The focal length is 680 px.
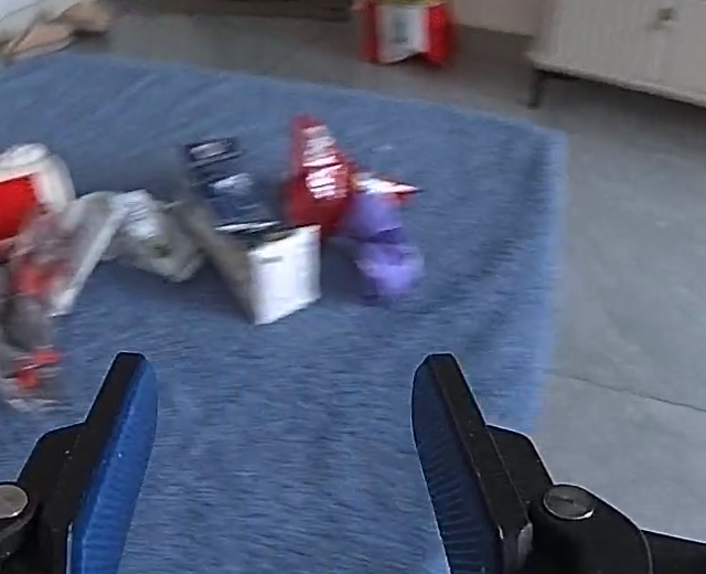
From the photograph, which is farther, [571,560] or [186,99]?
[186,99]

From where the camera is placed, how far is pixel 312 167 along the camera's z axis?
16.21 inches

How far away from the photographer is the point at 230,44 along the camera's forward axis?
1.969 meters

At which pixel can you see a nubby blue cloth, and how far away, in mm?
(292, 503), 293 mm

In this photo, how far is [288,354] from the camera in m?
0.363

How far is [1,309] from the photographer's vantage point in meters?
0.342

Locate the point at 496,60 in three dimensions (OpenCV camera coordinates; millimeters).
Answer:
(417, -628, 1825)

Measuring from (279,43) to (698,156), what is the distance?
4.096ft

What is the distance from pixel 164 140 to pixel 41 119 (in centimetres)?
14.1

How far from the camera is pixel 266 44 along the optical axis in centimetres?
194.8

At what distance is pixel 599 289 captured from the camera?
1.109m

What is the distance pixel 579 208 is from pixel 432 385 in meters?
1.262

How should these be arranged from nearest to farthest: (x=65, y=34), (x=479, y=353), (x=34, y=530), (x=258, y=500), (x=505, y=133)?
(x=34, y=530) < (x=258, y=500) < (x=479, y=353) < (x=505, y=133) < (x=65, y=34)

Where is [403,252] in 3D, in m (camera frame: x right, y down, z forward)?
(0.029, -0.020, 0.399)

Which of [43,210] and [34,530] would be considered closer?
[34,530]

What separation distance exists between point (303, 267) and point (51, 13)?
237.3 cm

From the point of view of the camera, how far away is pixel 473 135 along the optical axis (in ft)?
1.768

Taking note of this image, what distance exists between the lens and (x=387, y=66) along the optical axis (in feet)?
5.926
